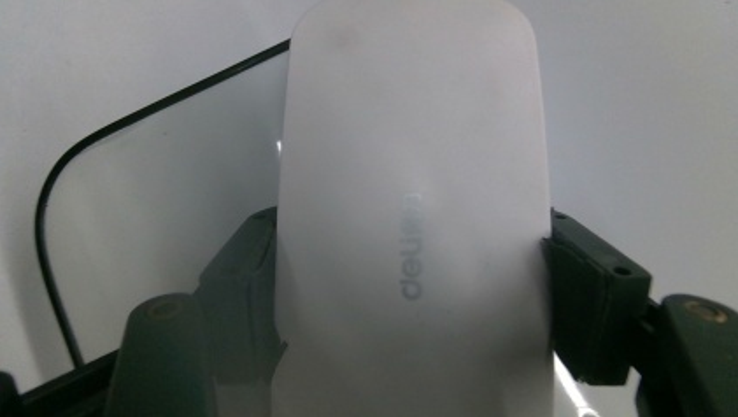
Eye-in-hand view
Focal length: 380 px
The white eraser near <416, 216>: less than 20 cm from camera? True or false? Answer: true
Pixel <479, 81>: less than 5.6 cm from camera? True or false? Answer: false
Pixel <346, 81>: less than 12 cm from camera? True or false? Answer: true
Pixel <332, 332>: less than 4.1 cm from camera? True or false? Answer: false
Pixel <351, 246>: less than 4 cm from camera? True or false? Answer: false
